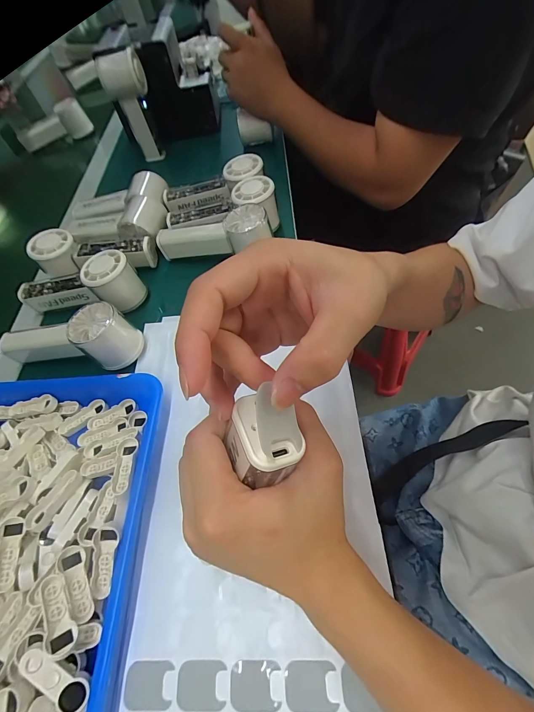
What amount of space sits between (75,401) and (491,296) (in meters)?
0.441

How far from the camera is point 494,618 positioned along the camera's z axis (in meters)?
0.310

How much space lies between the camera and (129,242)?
16.74 inches

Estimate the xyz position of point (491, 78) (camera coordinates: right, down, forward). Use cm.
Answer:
(24.4, -30.2, 34.5)

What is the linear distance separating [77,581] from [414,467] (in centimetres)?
36.9

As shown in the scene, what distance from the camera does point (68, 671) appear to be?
20.8cm

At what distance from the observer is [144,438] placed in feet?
0.979

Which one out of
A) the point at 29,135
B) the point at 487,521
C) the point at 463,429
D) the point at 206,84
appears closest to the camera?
the point at 487,521

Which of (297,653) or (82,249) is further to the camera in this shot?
(82,249)

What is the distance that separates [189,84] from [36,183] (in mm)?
847

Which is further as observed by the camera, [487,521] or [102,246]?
[102,246]

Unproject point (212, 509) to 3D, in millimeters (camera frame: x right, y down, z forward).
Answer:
(-25, 71, 148)

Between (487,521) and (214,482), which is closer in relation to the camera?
(214,482)

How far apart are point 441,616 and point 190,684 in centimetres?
26.8

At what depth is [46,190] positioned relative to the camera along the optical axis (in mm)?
1127

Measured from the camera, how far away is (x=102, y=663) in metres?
0.221

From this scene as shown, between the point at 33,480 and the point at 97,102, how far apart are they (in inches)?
43.70

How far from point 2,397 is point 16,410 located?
3.9 cm

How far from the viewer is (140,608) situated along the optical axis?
0.790 feet

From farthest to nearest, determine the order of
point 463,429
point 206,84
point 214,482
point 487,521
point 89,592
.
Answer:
1. point 206,84
2. point 463,429
3. point 487,521
4. point 89,592
5. point 214,482

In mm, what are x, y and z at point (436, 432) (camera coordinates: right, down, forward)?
(233, 105, 435)

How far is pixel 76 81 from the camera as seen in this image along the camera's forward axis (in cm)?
84.7

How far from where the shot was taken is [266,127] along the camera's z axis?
1.817 feet
